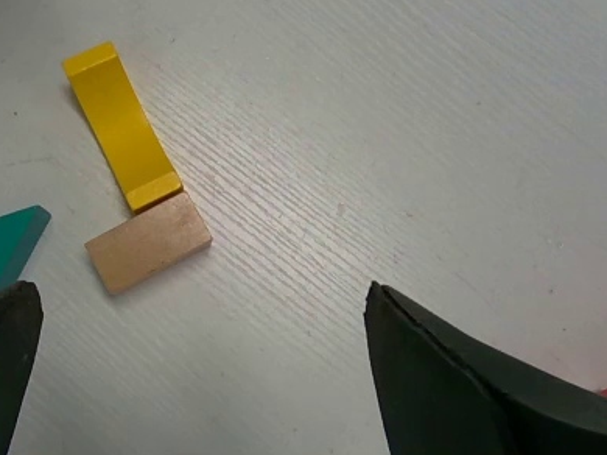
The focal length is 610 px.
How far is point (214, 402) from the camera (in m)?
0.276
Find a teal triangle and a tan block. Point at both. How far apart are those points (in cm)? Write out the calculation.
Teal triangle: at (0, 243), depth ≈ 25.8 cm
Tan block: at (162, 236), depth ≈ 26.2 cm
Gap in the image plane ≈ 6.9 cm
Depth gap = 26.2 − 25.8 = 0.4 cm
Total distance = √(gap in the image plane² + depth gap²) = √(6.9² + 0.4²) = 6.9 cm
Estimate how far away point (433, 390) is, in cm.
10.3
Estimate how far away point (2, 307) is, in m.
0.126
